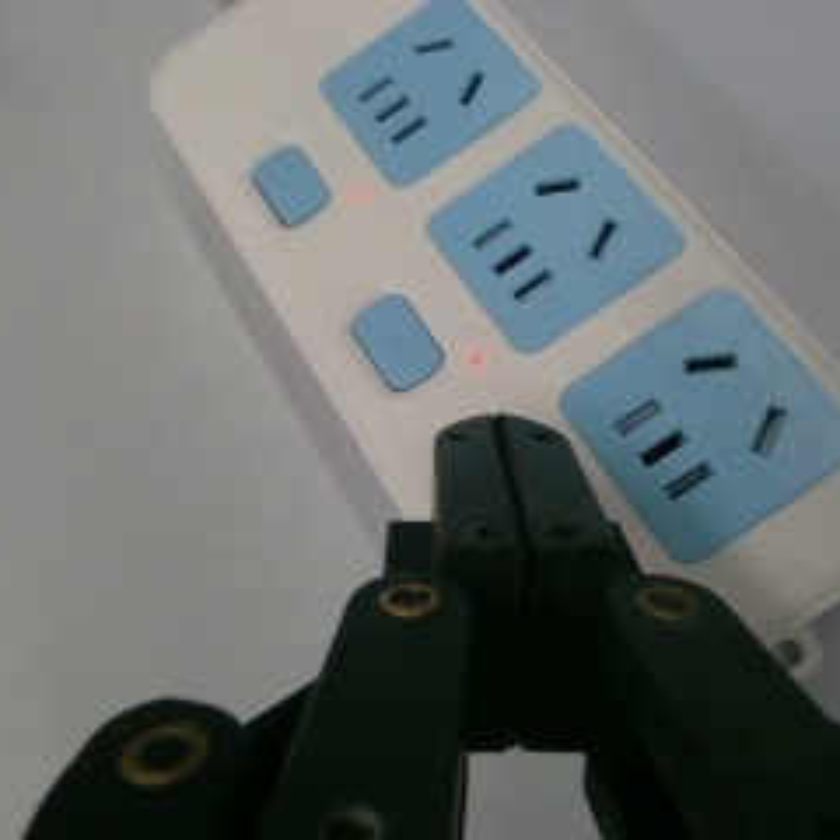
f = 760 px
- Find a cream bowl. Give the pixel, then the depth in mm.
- No cream bowl visible
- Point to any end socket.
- x=705, y=421
